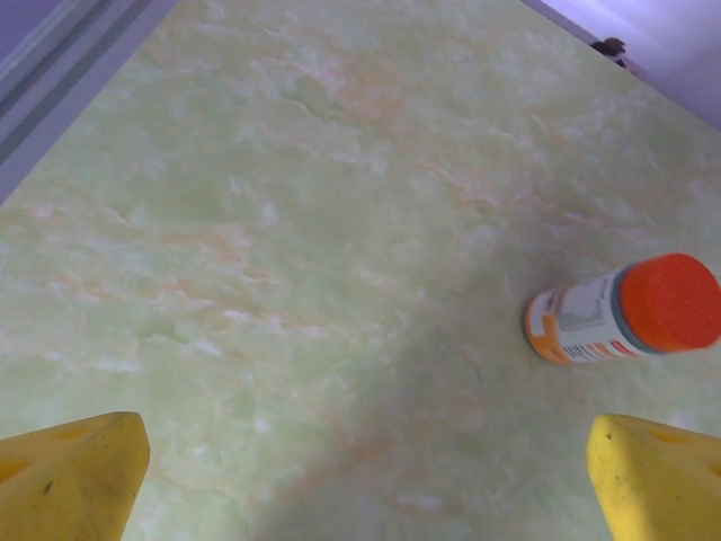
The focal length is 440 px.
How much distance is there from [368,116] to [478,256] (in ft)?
0.438

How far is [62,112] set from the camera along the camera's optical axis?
270 mm

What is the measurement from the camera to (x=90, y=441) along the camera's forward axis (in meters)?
0.077

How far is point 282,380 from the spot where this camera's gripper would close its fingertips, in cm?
18.1

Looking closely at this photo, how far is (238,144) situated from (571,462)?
316 mm

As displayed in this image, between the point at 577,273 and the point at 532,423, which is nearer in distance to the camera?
the point at 532,423

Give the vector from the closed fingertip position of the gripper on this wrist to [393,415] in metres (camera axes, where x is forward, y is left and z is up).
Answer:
(0.184, -0.020, -0.062)

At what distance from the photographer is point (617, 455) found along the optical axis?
0.084 m

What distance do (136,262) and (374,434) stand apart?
0.581ft

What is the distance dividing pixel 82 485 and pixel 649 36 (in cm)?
54.4

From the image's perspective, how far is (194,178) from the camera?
284 mm

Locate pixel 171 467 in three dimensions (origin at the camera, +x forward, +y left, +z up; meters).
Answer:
(0.238, 0.102, -0.107)

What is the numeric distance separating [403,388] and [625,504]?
0.207 metres

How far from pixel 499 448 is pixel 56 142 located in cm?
34.0

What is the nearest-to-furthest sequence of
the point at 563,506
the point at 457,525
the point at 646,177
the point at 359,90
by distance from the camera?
the point at 457,525
the point at 563,506
the point at 359,90
the point at 646,177

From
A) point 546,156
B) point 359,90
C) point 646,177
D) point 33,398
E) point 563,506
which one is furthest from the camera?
point 646,177

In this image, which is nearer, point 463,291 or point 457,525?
point 457,525

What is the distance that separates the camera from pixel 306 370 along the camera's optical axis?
0.272m

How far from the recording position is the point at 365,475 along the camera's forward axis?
0.264m

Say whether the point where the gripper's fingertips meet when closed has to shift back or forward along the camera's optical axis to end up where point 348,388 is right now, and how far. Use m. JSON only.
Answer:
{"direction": "forward", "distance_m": 0.180}

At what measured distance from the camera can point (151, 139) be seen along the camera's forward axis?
0.931 feet

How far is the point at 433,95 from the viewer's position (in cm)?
35.8

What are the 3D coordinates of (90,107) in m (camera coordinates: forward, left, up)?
(0.277, 0.171, 0.103)

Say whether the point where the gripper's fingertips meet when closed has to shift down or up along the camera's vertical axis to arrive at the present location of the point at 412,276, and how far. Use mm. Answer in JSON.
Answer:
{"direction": "up", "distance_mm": 25}

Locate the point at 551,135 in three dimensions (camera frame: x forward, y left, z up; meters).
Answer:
(0.381, -0.165, 0.116)

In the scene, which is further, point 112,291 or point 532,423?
point 532,423

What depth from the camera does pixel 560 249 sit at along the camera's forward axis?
0.351 meters
